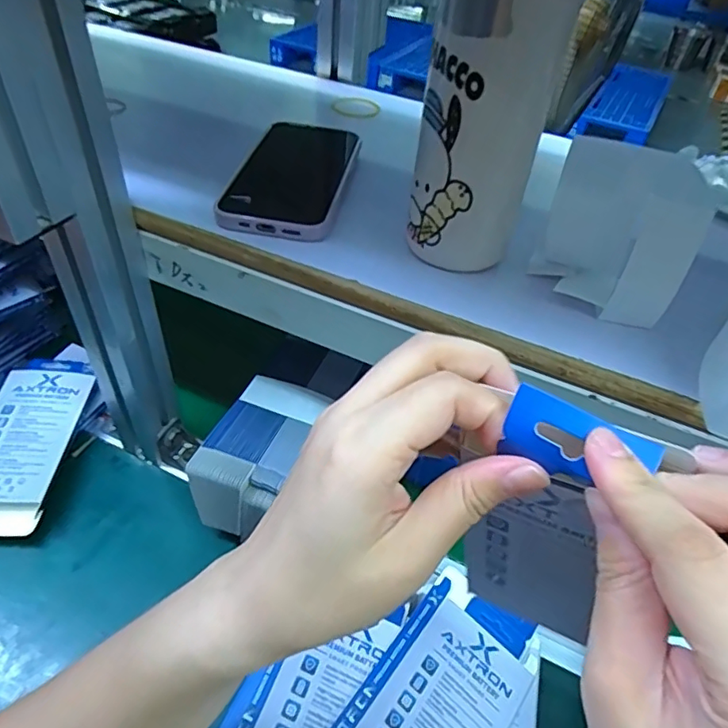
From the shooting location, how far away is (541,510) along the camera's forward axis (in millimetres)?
211

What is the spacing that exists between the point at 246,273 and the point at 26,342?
1.118 ft

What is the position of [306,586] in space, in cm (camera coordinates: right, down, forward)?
(-1.9, 7.4, 18.3)

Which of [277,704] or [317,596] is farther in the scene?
[277,704]

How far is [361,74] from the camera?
0.573 m

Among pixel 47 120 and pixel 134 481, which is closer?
pixel 47 120

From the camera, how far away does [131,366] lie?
41.9 cm

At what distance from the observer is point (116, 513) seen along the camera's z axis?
45.7cm

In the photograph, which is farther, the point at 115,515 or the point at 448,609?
the point at 115,515

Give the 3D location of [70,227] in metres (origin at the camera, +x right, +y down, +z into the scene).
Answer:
(-0.170, -0.079, 0.320)

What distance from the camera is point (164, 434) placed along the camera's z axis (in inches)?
18.63

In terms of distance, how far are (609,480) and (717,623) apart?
43 millimetres

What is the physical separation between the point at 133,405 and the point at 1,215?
7.67 inches

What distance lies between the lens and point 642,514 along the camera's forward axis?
152 mm

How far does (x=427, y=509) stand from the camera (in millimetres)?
191

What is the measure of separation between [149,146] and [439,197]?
341mm

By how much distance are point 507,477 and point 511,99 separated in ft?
0.600

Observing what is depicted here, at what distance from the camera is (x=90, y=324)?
15.44 inches

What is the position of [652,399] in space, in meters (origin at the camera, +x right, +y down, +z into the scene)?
(0.144, 0.018, 0.276)

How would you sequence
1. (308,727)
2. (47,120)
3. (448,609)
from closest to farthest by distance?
(47,120), (308,727), (448,609)

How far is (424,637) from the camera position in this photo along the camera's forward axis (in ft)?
1.237

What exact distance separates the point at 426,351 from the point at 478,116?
0.458 feet

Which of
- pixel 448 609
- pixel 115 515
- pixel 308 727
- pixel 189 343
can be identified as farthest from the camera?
pixel 189 343
